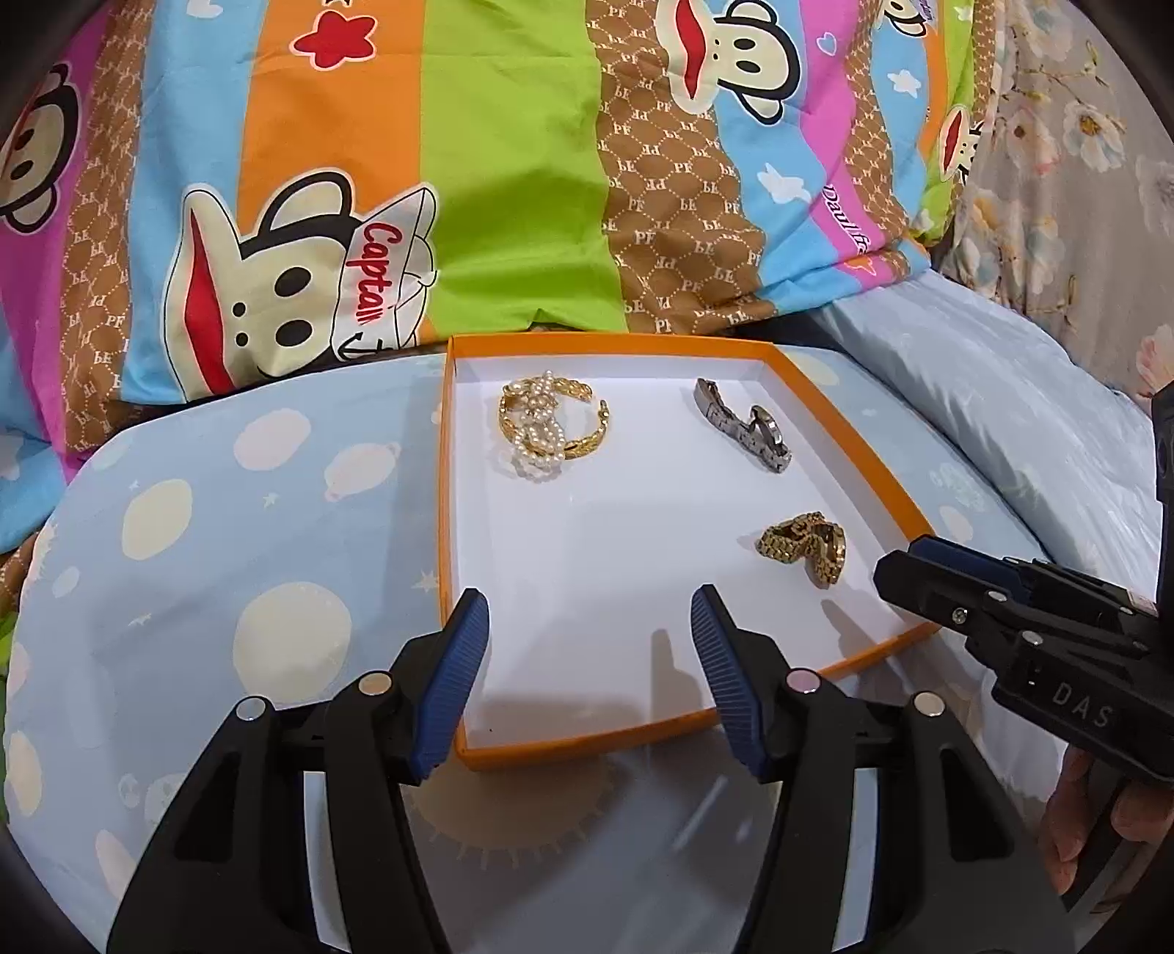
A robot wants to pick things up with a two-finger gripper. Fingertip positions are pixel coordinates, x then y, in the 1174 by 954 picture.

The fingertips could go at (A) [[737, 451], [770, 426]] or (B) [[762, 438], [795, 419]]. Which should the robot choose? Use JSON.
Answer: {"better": "A", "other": "finger_hits_object"}

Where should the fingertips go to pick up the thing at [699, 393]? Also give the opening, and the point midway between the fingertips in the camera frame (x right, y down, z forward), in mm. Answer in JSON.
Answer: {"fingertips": [[661, 397], [746, 405]], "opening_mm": 55, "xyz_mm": [71, -45, 259]}

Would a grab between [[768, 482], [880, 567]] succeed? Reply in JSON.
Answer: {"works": false, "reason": "slips"}

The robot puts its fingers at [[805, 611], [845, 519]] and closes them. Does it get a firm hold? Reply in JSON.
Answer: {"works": true}

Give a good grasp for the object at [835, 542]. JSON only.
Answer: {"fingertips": [[792, 511], [841, 595]]}

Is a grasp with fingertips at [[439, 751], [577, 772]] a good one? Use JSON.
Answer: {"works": false, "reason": "finger_hits_object"}

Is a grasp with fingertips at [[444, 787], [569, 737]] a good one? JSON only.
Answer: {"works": false, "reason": "finger_hits_object"}

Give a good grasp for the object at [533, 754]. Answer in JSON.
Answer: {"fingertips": [[586, 711], [605, 790]]}

